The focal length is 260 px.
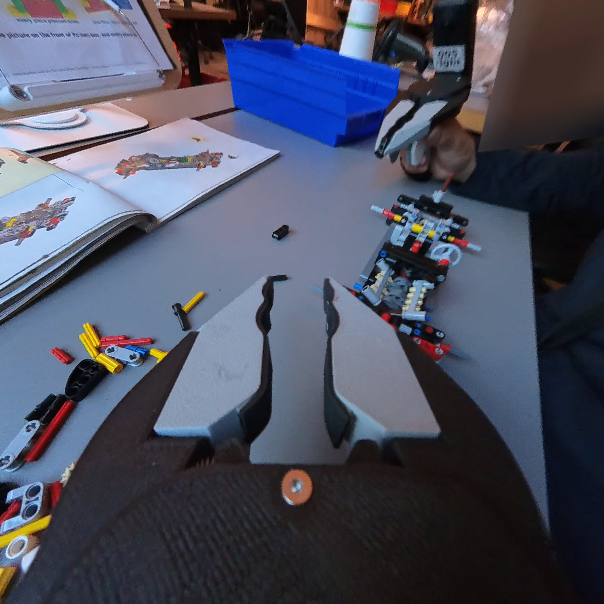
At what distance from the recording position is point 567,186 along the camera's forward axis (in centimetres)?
38.2

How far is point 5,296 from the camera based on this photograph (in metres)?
0.185

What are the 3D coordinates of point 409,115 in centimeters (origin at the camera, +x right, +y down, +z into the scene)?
(14.0, -24.3, 34.7)

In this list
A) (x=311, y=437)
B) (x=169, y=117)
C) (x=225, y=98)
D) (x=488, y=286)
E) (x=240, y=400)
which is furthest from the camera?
(x=225, y=98)

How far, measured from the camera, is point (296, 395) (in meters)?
0.179

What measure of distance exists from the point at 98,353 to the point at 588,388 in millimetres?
369

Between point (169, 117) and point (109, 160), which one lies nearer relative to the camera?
point (109, 160)

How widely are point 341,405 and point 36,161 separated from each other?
40.7 cm

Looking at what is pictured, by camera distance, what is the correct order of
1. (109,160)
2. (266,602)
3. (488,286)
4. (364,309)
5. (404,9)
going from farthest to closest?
(404,9) > (109,160) > (488,286) > (364,309) > (266,602)

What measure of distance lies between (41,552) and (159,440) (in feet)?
0.075

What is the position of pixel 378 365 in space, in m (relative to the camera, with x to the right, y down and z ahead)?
(0.024, 0.020, 0.081)

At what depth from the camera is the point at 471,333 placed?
0.238 meters

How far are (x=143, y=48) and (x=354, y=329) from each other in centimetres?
52.9

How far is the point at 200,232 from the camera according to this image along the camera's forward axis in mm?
281

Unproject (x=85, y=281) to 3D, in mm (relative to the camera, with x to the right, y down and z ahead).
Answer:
(-181, -17, 218)

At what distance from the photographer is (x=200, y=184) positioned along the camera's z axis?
334 mm

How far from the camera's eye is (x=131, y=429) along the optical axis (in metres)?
0.063

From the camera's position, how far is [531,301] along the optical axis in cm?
27.8

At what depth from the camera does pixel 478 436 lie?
2.46 inches

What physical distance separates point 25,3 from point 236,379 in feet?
1.587

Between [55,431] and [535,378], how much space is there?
336mm

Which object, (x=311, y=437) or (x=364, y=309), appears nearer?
(x=364, y=309)

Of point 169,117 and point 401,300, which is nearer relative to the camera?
point 401,300
